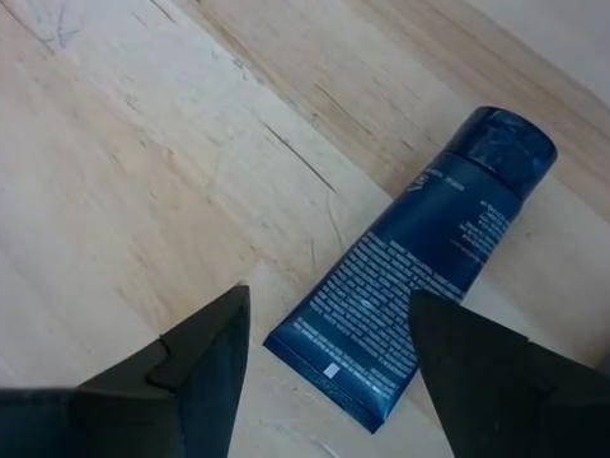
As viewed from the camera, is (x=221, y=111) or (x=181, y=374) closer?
(x=181, y=374)

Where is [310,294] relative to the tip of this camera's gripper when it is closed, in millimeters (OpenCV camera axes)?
(-5, 3, 33)

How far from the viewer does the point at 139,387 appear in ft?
0.18

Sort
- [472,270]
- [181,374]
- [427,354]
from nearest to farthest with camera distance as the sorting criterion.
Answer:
[181,374] < [427,354] < [472,270]

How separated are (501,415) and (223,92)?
15.2 centimetres

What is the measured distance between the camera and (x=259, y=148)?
167 millimetres

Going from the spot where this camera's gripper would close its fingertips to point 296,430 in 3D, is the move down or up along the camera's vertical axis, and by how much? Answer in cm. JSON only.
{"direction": "down", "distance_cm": 5.3}

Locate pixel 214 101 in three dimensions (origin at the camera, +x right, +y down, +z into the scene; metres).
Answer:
(-0.038, -0.054, 0.172)

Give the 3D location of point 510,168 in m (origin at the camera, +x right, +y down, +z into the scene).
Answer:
(0.063, -0.019, 0.128)

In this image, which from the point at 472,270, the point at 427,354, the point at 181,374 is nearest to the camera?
the point at 181,374

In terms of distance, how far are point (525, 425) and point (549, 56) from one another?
16.1 cm

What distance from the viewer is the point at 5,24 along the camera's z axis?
0.18 meters

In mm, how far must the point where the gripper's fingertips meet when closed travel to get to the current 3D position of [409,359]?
43

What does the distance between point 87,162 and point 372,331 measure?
0.437ft

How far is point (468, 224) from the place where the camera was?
0.13m

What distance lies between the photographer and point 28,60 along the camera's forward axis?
17.9 centimetres

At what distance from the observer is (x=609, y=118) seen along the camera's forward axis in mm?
164

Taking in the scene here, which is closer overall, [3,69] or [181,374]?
[181,374]

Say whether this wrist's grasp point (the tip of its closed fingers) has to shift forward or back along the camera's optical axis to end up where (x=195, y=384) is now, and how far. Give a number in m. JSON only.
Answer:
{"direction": "back", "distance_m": 0.046}

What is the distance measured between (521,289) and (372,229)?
63mm

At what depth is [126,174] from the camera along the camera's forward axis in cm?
16.7

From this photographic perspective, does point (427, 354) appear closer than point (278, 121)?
Yes

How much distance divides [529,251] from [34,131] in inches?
8.16

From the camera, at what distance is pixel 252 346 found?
153mm

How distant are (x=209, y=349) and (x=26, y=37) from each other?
0.19 m

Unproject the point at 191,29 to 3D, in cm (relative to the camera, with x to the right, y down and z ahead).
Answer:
(-5.0, -8.7, 17.8)

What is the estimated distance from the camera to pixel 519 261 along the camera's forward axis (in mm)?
156
